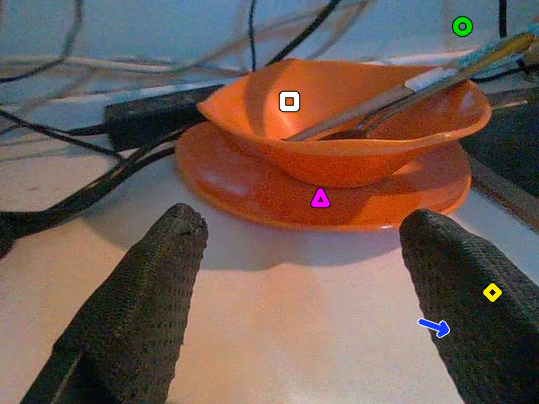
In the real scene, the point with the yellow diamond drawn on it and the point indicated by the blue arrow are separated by 1.8 centimetres, point to point.
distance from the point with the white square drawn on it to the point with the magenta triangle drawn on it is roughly 11.5 centimetres
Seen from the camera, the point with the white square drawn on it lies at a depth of 30.5 centimetres.
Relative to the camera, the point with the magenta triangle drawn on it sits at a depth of 23.1 centimetres.
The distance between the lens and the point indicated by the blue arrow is 7.7 centimetres.
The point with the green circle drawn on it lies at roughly 41.2 centimetres from the camera.
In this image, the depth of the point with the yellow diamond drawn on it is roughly 6.4 centimetres.
